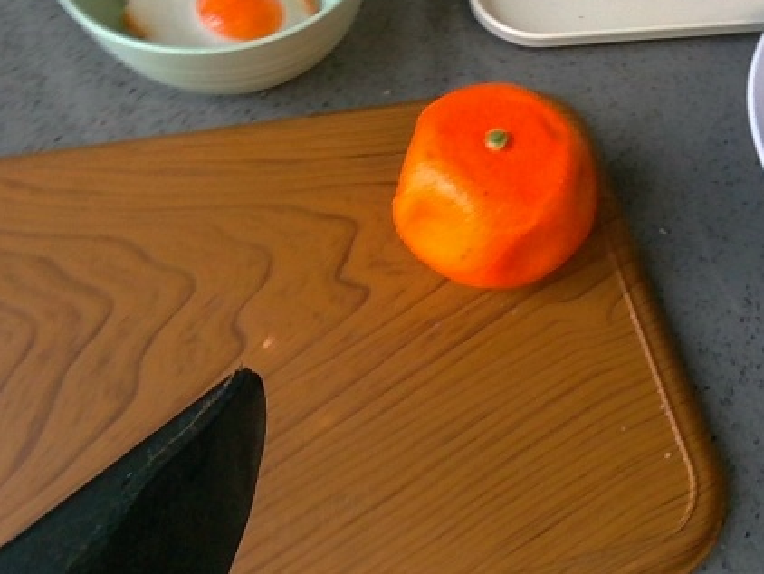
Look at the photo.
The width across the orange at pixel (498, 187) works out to 69 millimetres.
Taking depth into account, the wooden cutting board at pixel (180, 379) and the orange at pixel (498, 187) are 127 millimetres apart.
